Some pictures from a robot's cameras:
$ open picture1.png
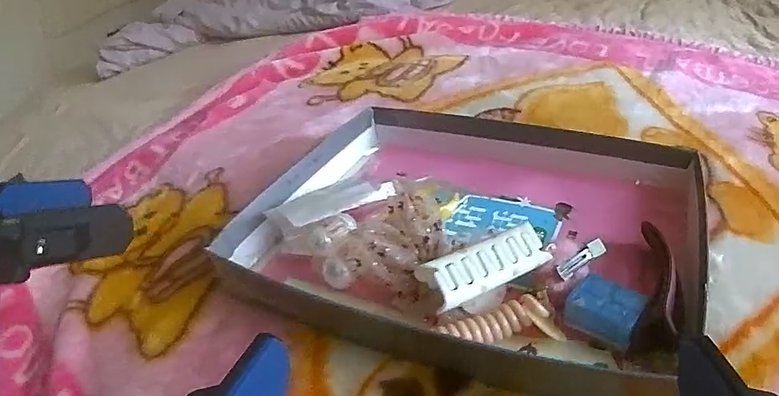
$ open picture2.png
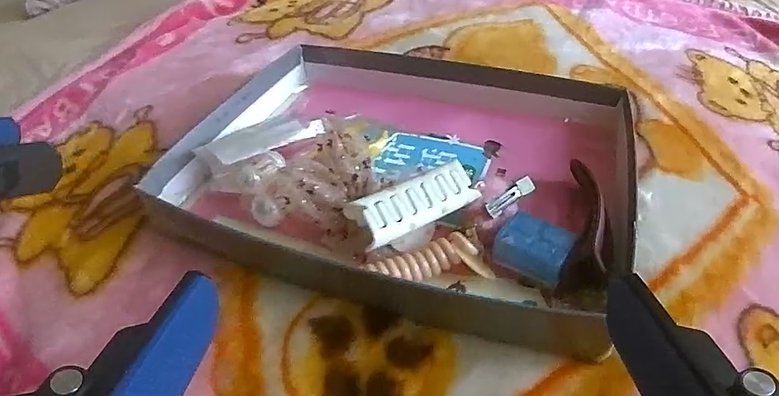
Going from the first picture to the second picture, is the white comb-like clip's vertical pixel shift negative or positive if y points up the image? positive
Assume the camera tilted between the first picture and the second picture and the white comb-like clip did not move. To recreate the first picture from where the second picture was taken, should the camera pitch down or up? up
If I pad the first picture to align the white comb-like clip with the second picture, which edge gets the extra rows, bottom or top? bottom
